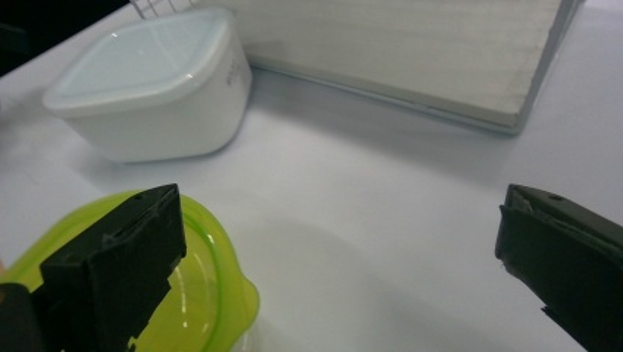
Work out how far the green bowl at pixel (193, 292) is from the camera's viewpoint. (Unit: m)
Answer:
0.164 metres.
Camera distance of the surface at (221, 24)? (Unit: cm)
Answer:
22.2 centimetres.
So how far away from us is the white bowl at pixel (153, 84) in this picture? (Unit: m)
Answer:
0.187 metres.
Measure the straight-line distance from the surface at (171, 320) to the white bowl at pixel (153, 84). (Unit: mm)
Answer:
132 millimetres.
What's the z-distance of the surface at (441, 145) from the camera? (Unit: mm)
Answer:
194 millimetres.
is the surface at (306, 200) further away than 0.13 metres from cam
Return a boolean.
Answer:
True
